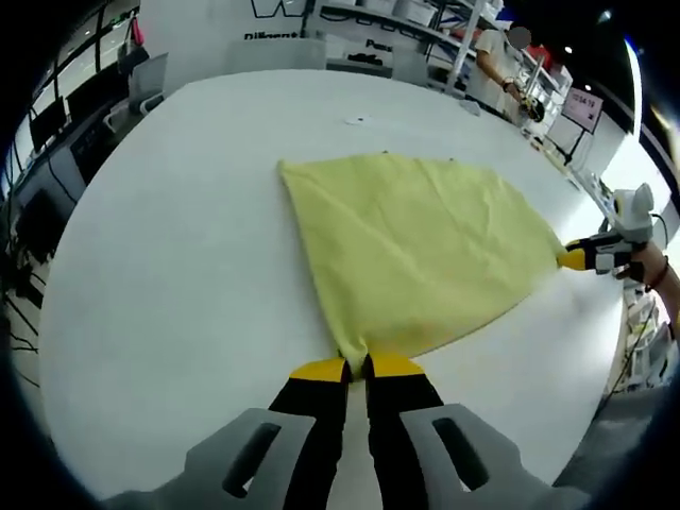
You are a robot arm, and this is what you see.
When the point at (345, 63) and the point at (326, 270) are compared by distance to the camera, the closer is the point at (326, 270).
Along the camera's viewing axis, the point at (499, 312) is sixteen centimetres out.
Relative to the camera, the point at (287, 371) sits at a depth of eleven centimetres.
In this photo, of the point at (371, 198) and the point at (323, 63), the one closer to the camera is the point at (371, 198).
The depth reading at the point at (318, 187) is nineteen centimetres.
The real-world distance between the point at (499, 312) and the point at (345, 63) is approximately two hundred four centimetres.
